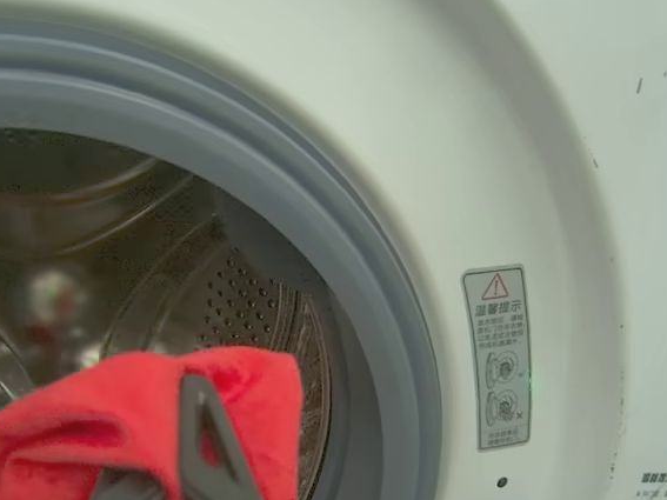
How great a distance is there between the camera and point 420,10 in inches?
7.74

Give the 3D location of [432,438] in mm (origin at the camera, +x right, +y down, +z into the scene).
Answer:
(37, 71, 222)

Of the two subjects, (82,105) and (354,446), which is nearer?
(82,105)

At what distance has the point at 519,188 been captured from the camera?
8.41 inches

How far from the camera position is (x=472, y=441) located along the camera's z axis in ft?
0.75

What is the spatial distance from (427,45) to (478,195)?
0.05 meters

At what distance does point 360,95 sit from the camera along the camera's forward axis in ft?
0.63

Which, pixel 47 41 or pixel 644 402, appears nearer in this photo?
pixel 47 41

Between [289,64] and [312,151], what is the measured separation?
27mm

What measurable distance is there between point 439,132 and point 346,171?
3.2cm

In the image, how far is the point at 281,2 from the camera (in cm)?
18.2

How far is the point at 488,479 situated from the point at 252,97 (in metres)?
0.17

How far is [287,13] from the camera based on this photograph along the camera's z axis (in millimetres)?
183

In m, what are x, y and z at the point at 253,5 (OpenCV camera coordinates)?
(-0.024, -0.072, 0.179)

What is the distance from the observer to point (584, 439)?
24.5cm

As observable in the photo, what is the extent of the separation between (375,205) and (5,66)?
122 mm

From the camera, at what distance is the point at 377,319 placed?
0.20 meters

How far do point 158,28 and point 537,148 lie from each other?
0.416 ft

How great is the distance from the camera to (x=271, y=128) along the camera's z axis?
0.597ft

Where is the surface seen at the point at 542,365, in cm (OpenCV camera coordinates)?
(7.7, 4.4, 23.3)
